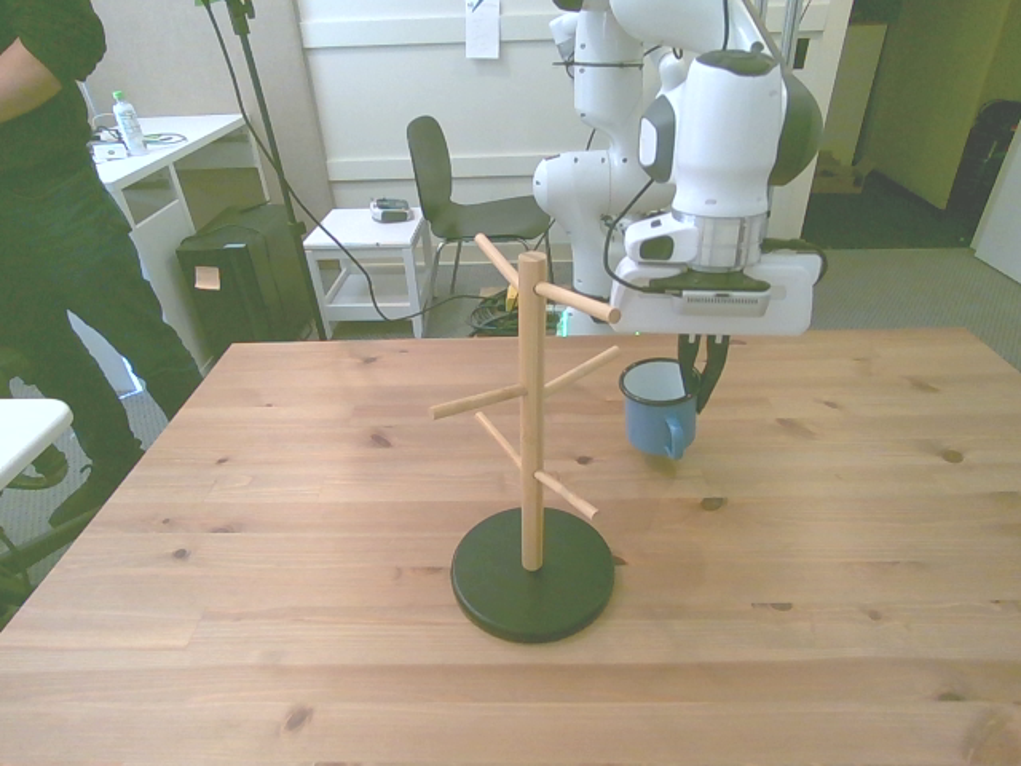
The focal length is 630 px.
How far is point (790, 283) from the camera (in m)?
0.606
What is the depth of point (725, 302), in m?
0.624
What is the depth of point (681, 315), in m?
0.636
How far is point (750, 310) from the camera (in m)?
0.624
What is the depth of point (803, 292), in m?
0.608
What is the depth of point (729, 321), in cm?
63.2
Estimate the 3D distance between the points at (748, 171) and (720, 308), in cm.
13.8
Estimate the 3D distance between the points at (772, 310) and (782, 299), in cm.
1.4
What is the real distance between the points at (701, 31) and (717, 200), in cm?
27.8
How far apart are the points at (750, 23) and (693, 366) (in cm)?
37.5
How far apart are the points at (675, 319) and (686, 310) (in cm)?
1.5
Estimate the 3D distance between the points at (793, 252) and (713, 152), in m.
0.141
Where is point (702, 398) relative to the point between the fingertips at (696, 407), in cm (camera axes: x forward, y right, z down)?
-1.9, 0.1, -1.1
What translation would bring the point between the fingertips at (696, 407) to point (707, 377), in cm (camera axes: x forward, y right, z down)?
-3.2, 0.3, -3.4
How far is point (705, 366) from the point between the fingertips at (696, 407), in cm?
5.9
